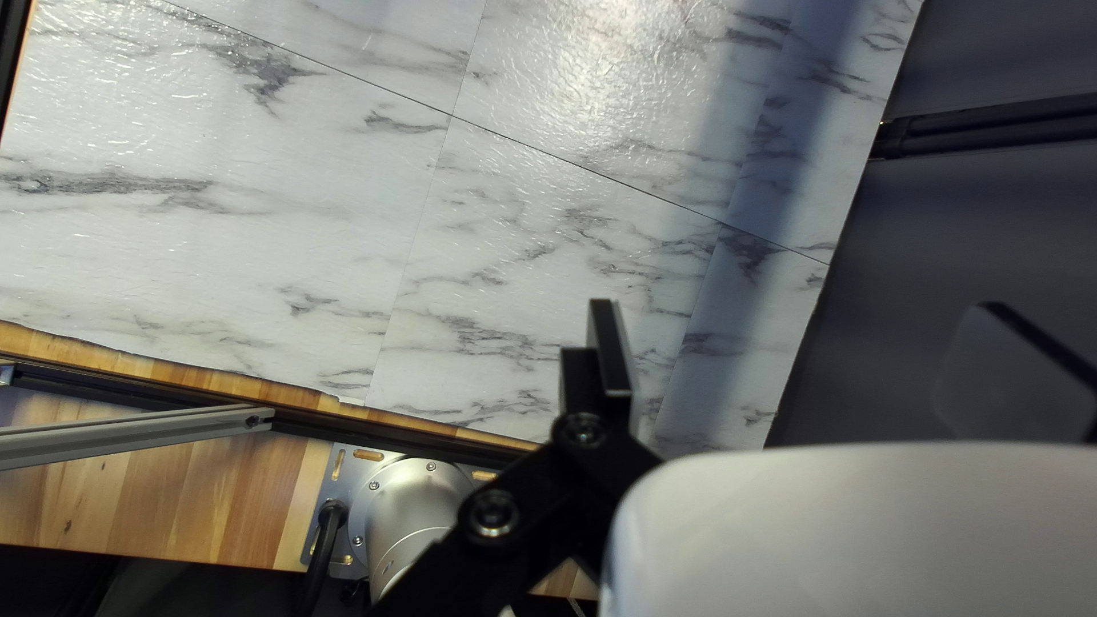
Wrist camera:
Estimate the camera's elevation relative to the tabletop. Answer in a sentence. It's 55.6 centimeters up.
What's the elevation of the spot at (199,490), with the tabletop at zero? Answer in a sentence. Its height is 0.0 centimeters.
